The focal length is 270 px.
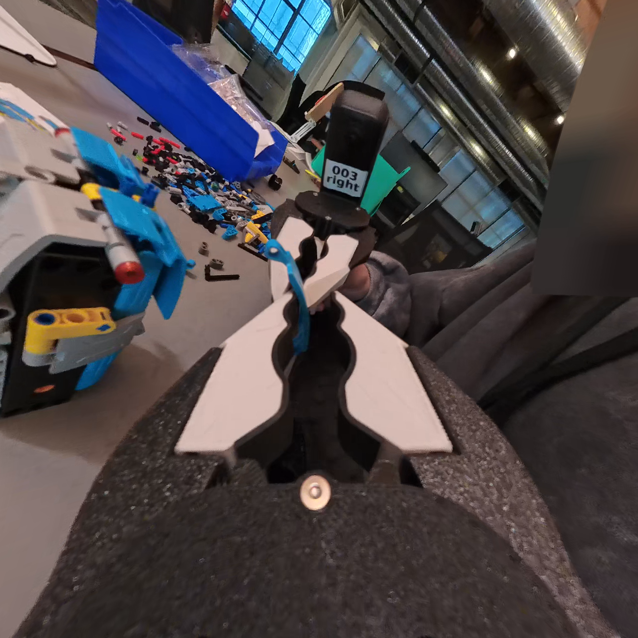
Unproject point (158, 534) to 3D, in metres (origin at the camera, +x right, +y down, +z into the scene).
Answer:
(-0.027, 0.037, 0.046)

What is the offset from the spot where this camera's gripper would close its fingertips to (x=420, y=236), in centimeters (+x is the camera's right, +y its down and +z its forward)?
(54.7, -43.4, 129.4)

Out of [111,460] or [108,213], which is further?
[108,213]

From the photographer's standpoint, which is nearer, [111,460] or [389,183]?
[111,460]

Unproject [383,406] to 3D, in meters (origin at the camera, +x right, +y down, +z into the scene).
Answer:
(0.018, 0.024, 0.073)

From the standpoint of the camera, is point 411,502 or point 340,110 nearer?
point 411,502

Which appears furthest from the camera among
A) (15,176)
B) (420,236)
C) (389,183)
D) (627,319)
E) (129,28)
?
(420,236)

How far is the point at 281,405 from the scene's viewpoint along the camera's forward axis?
0.239 feet

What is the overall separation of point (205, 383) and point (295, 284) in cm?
6.2

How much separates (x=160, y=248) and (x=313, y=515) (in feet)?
0.321

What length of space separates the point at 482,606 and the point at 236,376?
2.75 inches

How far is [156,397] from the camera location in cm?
17.5

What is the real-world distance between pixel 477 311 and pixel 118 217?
0.341 metres

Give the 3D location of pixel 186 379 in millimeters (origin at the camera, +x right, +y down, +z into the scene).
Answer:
(-40, 18, 81)

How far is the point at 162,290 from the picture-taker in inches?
4.93

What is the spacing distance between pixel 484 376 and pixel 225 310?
0.260 metres

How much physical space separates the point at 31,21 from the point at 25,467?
2.104ft

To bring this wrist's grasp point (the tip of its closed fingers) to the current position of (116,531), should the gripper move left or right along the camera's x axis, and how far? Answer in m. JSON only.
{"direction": "left", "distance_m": 0.037}

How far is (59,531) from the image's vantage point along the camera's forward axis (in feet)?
0.375

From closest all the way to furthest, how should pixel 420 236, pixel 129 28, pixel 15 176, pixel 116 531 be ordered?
pixel 116 531
pixel 15 176
pixel 129 28
pixel 420 236

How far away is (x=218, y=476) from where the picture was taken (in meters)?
0.059

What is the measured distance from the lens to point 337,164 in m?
0.240

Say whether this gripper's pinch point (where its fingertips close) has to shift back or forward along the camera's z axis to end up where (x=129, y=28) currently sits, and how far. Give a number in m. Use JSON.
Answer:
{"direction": "forward", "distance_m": 0.240}

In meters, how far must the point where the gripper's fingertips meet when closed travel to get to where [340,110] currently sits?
0.150

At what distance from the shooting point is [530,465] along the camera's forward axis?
0.176 metres

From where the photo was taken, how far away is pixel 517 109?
3.995 meters

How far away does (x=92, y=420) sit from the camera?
0.477ft
